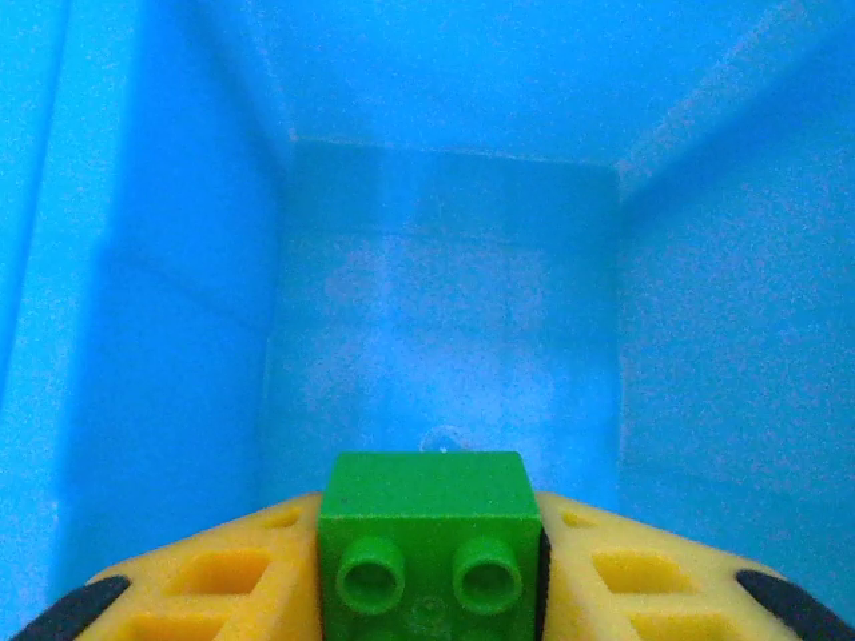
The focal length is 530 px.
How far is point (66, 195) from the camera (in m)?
0.09
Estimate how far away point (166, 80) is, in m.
0.11
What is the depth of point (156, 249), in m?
0.11
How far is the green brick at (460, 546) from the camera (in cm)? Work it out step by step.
Physical size ≈ 3.1 cm
Opposite edges: (318, 546), (540, 546)
Apparent size = 540 - 318 = 222 px
Depth = focal length · physical size / apparent size = 530 · 3.1 / 222 = 7.4 cm
